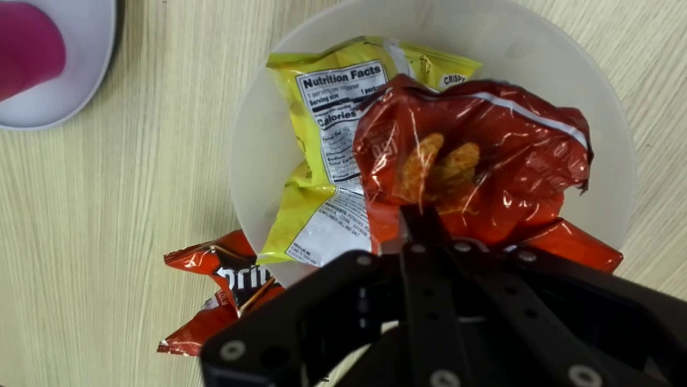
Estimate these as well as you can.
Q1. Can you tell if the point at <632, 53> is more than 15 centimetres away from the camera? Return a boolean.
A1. True

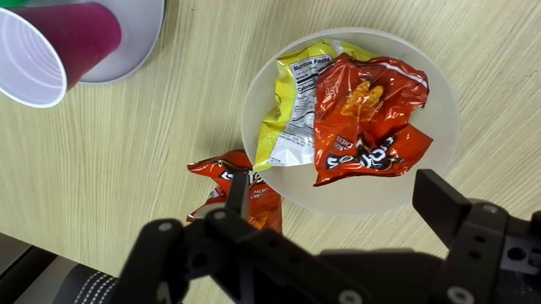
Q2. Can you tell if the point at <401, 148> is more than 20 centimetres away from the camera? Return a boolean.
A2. True

